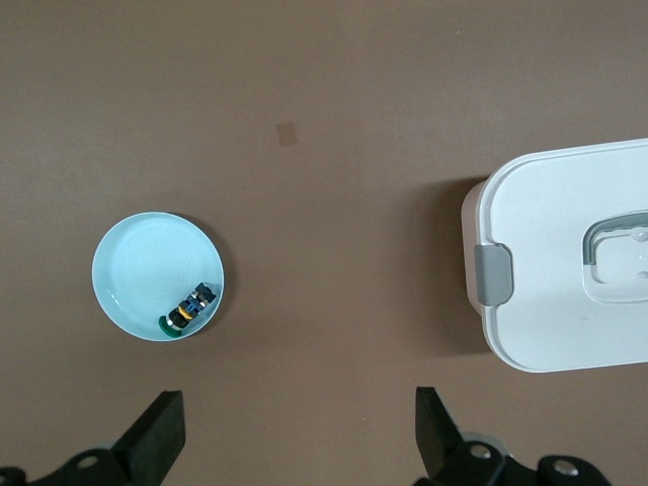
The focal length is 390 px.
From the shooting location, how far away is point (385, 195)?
551 millimetres

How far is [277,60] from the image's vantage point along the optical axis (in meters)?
0.527

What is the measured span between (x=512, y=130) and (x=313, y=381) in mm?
459

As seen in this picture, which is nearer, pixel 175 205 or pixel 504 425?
pixel 175 205

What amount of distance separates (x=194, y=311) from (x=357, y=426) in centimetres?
30.1

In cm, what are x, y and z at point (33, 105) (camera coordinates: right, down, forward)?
(-40.3, -19.4, 53.4)

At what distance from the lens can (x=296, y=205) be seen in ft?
1.814

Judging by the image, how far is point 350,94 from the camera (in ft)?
1.748

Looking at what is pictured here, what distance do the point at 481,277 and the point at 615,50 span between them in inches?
15.36

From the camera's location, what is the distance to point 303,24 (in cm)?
52.1

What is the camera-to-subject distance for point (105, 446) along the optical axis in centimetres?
60.0

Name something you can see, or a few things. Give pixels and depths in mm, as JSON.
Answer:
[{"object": "blue plate", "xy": [133, 272], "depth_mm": 562}]

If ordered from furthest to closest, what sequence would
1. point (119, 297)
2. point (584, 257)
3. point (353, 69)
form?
point (119, 297), point (353, 69), point (584, 257)

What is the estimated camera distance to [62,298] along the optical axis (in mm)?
570

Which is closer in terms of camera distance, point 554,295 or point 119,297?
point 554,295

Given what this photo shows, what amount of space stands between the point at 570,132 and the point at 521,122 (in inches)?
2.76

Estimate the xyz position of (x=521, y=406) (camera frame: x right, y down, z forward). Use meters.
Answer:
(0.297, 0.243, 0.593)

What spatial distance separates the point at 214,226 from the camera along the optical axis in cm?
55.6
